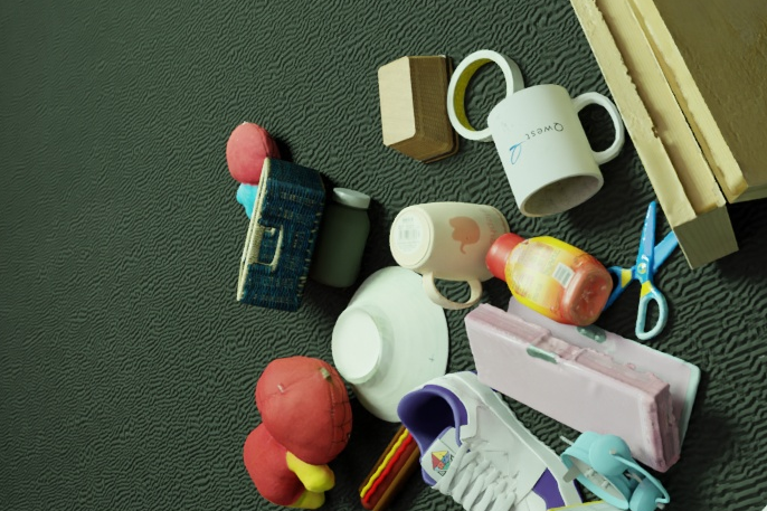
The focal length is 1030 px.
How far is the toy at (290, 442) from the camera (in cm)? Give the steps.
Opposite edges: (297, 356), (297, 508)
Actual size ≈ 17.5 cm
Size in the image = 508 − 356 = 152 px
Depth = focal length × actual size / size in the image = 1030 × 17.5 / 152 = 118.6 cm
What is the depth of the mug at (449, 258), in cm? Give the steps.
Opposite edges: (389, 230), (509, 230)
Actual size ≈ 12.2 cm
Size in the image = 509 − 389 = 120 px
Depth = focal length × actual size / size in the image = 1030 × 12.2 / 120 = 104.7 cm
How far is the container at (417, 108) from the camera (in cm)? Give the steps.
Opposite edges: (421, 56), (421, 162)
Actual size ≈ 11.6 cm
Size in the image = 162 − 56 = 106 px
Depth = focal length × actual size / size in the image = 1030 × 11.6 / 106 = 112.7 cm
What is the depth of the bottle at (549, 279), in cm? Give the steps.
Opposite edges: (489, 247), (606, 304)
Actual size ≈ 12.4 cm
Size in the image = √((606 − 489)² + (304 − 247)²) = 130 px
Depth = focal length × actual size / size in the image = 1030 × 12.4 / 130 = 98.2 cm
